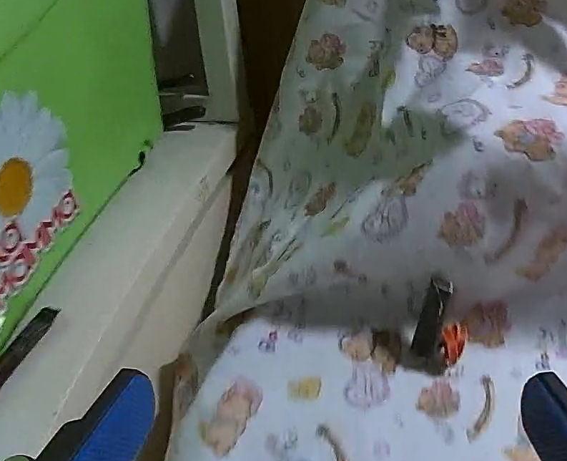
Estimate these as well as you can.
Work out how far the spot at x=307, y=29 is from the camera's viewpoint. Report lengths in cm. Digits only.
33
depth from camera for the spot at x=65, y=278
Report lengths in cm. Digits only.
29
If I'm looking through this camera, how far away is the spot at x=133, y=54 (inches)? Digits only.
13
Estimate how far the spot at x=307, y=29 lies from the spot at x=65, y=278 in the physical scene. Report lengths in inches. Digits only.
10
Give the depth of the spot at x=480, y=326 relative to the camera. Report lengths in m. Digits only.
0.24
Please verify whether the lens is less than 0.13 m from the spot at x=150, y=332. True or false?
False
